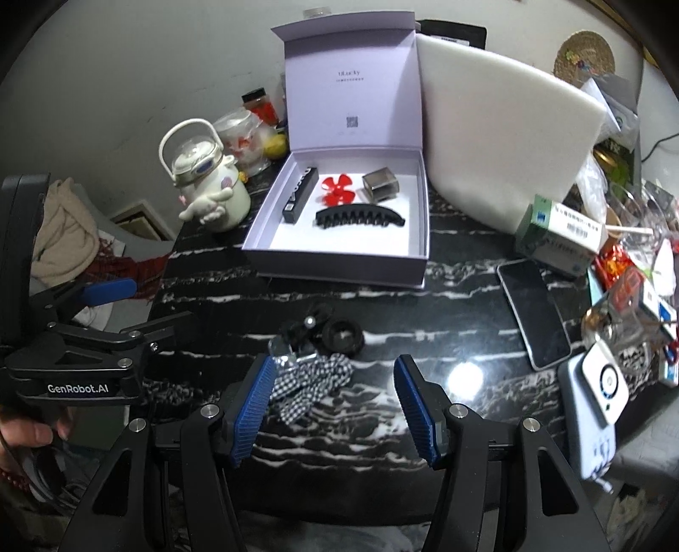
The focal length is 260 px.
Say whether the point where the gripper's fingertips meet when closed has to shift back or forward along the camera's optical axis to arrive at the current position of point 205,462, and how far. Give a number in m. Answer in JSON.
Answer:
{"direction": "back", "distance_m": 0.075}

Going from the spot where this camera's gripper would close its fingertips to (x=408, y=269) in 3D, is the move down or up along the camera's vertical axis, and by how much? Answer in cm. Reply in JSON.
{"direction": "up", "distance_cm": 5.9}

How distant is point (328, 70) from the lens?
1.039 feet

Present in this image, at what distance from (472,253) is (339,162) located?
0.266m

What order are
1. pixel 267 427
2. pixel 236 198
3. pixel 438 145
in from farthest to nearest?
pixel 236 198 → pixel 438 145 → pixel 267 427

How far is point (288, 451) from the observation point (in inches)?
9.36

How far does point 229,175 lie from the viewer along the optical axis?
1.123ft

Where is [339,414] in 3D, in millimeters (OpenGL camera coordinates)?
(5, -130, -251)

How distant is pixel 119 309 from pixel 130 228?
371mm

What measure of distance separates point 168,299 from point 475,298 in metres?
0.454

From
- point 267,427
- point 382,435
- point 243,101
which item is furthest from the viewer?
point 243,101

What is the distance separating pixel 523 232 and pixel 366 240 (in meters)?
0.220

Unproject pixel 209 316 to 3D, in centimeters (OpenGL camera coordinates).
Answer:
(-17.7, -3.7, -34.0)

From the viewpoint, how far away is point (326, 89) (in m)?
0.337

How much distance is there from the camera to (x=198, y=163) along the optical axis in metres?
0.286

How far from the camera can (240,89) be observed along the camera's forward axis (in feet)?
1.572

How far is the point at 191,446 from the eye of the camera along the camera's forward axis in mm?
58

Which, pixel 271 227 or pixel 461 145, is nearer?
pixel 461 145

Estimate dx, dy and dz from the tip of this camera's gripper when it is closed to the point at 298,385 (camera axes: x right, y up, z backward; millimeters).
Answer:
(-38, -61, -122)

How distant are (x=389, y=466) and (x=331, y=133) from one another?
46.8 cm

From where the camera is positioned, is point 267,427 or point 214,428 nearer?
point 214,428

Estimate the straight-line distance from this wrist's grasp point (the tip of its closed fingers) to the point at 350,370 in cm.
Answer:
12.7

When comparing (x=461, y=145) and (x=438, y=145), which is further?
(x=438, y=145)

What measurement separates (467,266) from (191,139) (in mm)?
430

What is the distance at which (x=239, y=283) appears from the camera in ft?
1.177

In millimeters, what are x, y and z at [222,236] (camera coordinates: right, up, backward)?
(-195, 92, -416)

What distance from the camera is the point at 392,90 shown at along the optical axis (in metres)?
0.314
